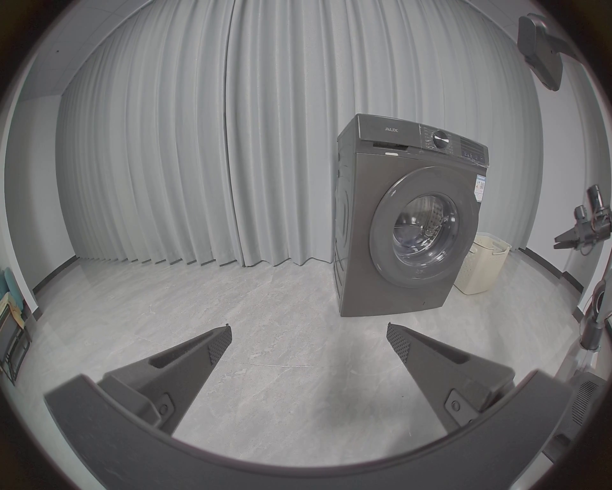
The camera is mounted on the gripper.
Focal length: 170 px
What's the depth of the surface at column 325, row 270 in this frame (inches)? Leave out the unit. 45.7
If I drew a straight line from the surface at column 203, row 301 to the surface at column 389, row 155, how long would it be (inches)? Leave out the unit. 45.5
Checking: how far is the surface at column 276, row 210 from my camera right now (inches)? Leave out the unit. 42.3
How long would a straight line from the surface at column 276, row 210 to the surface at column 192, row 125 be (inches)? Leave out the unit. 32.1
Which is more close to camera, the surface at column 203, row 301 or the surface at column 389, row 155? surface at column 389, row 155
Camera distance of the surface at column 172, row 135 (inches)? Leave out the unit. 31.0
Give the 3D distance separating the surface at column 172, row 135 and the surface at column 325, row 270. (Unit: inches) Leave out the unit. 56.3
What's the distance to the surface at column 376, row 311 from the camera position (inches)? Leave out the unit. 28.7
